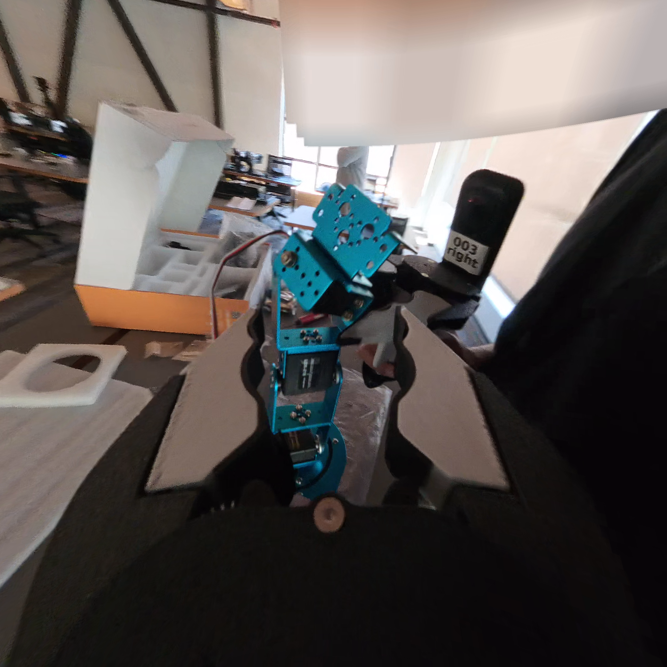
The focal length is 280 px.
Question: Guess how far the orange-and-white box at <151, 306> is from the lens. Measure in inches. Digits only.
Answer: 19.8

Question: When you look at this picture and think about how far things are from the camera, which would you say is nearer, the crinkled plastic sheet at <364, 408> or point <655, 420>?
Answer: point <655, 420>

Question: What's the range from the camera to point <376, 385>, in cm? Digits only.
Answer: 30.9

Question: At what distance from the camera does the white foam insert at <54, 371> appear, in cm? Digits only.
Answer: 42.0

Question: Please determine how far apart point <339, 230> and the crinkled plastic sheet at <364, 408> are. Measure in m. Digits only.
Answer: 0.364

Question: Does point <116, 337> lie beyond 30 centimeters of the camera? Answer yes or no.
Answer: Yes.

